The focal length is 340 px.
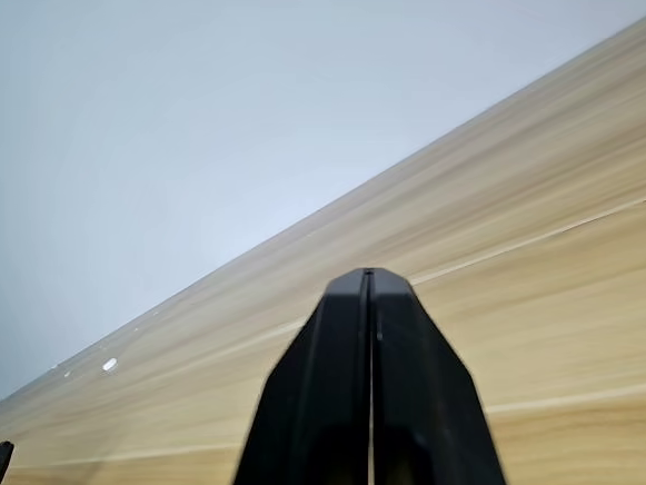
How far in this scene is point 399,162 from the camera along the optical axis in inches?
24.31

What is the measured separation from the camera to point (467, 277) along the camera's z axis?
0.242m

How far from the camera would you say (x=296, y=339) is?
0.070 m

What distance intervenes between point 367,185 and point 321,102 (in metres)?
0.163

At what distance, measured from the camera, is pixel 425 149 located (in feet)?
1.951

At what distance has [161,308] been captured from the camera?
31.87 inches

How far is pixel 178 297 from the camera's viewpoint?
79.8 cm

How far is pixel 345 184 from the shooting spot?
667 mm

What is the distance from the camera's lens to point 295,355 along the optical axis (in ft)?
0.220

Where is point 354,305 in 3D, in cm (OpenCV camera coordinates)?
(0.7, 1.4, 7.6)

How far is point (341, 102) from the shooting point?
1.923ft

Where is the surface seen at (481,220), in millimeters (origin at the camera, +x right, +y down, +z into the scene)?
(144, -20, 300)

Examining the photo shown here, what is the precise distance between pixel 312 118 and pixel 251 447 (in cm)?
61.5

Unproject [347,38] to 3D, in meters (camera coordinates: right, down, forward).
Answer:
(0.038, -0.316, 0.532)
